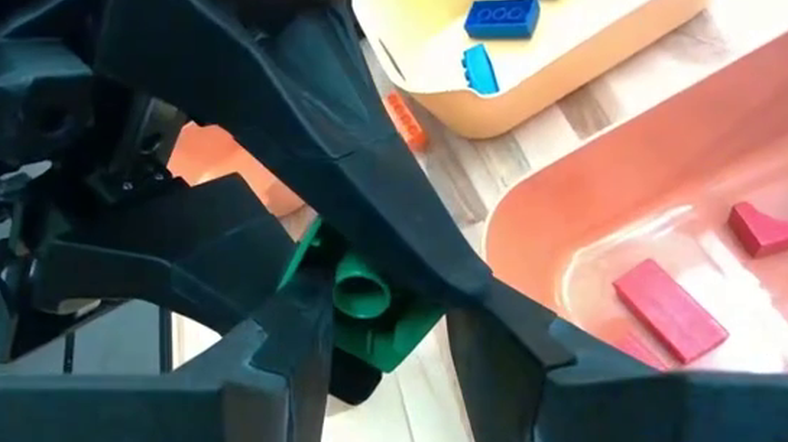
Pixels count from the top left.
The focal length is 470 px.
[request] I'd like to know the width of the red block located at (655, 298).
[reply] 32 mm.
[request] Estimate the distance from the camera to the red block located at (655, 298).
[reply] 298 mm.
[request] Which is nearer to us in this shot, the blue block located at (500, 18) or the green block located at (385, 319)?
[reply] The green block.
